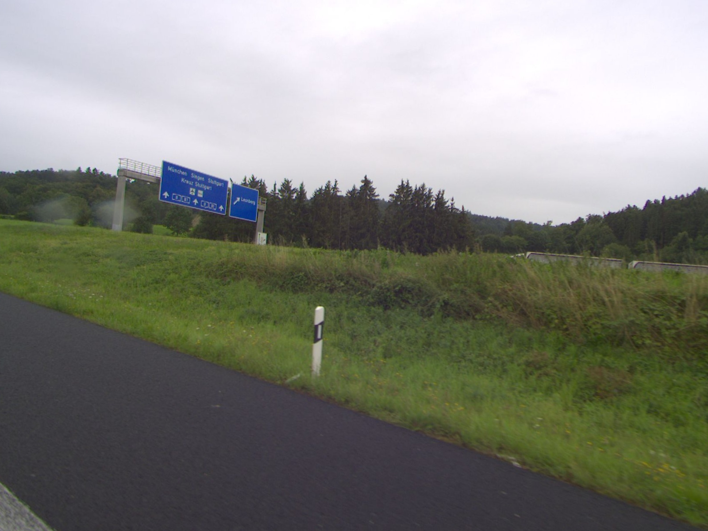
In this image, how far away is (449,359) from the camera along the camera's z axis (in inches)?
311

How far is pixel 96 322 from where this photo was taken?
8.48 meters

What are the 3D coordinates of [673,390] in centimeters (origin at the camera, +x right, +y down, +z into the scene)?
(487, 183, 635)

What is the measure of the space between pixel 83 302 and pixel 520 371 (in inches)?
362

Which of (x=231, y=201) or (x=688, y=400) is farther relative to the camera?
(x=231, y=201)

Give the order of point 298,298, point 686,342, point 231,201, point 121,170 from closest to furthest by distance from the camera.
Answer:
point 686,342 < point 298,298 < point 121,170 < point 231,201

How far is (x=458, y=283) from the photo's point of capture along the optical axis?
10.0 m

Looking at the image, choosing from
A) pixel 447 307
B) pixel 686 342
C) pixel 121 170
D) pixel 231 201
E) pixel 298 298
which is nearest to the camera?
pixel 686 342

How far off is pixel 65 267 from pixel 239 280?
825cm

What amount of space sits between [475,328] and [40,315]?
27.0ft

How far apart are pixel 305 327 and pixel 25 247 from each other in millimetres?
19018

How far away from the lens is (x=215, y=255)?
53.9 feet

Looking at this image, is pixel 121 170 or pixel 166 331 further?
pixel 121 170

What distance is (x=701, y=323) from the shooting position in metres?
7.04

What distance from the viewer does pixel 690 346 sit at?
23.2 ft

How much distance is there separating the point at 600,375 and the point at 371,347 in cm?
413

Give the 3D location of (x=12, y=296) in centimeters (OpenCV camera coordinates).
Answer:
(-741, 67, 993)

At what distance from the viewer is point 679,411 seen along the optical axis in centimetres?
579

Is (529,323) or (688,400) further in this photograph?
(529,323)

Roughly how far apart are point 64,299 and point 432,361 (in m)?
8.16

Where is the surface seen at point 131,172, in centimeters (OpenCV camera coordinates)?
(-2142, -864, 4379)

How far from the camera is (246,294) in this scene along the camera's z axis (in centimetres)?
1205

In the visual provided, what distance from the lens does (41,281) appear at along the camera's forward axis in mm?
13747
